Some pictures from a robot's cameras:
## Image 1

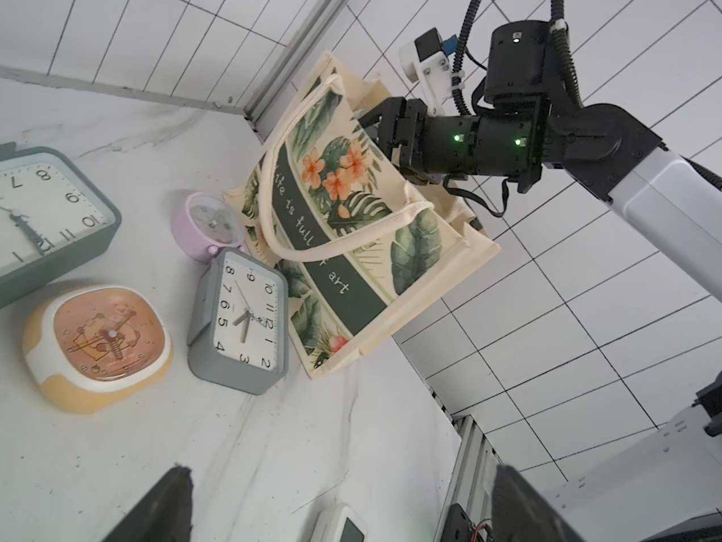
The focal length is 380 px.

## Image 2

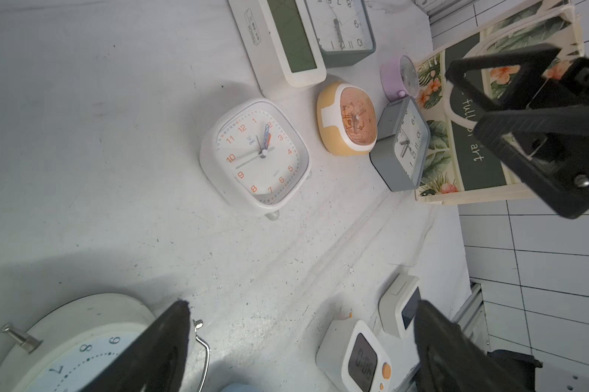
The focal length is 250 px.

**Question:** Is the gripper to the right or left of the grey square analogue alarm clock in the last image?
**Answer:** Left.

